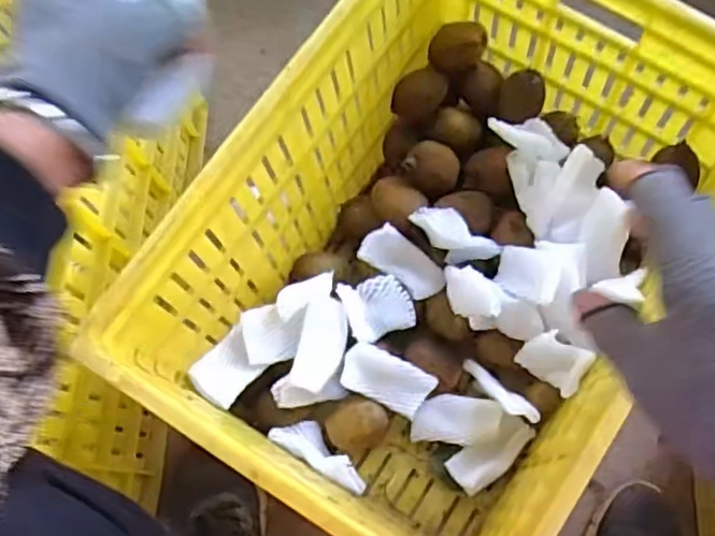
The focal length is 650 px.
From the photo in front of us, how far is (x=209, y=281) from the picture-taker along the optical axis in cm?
57.2

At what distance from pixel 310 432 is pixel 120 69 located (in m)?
0.41

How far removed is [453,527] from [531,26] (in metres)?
0.49

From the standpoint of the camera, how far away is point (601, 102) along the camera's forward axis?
2.092ft

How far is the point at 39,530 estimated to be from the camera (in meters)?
0.29

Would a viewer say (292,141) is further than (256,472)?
Yes

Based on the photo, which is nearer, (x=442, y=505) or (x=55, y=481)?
(x=55, y=481)

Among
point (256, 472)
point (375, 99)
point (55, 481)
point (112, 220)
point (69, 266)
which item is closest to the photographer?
point (55, 481)

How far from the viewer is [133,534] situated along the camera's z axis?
352 mm

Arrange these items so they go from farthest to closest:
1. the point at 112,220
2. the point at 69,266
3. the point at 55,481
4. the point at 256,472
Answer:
the point at 112,220 → the point at 69,266 → the point at 256,472 → the point at 55,481

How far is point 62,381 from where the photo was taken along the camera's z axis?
21.09 inches

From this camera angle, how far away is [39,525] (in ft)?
0.95

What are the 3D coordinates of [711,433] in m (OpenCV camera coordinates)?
(0.126, 0.059, 0.213)

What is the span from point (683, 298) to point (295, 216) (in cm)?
46.0

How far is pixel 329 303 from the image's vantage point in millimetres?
630

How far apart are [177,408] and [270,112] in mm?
236

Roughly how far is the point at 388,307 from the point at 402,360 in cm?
5.6

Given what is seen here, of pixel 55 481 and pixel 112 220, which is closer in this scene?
pixel 55 481

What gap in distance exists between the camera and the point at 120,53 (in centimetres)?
33.5

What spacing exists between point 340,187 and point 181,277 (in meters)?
0.23

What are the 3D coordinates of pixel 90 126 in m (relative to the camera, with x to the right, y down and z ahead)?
(-0.120, -0.063, 0.321)

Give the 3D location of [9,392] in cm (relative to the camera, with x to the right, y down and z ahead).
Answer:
(-14.6, 5.4, 28.6)

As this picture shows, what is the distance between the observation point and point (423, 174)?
0.67m
